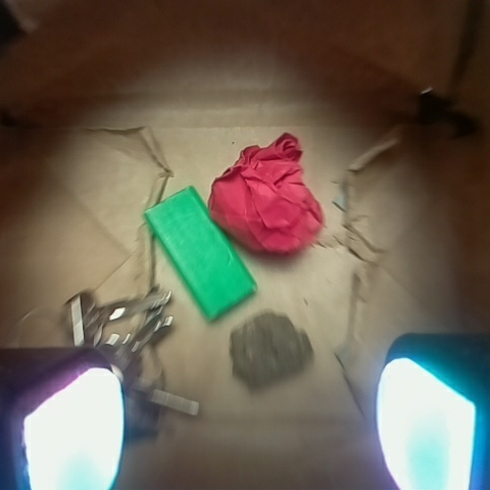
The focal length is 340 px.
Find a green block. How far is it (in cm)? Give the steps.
Pixel: (202, 254)
Opposite edges: (168, 198), (234, 305)
Apparent size = √((234 - 168)² + (305 - 198)²) = 126 px
Real size ≈ 6.1 cm
Distance = focal length × real size / apparent size = 340 × 6.1 / 126 = 16.5 cm
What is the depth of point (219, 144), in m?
0.187
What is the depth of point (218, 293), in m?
0.159
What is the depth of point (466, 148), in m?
0.155
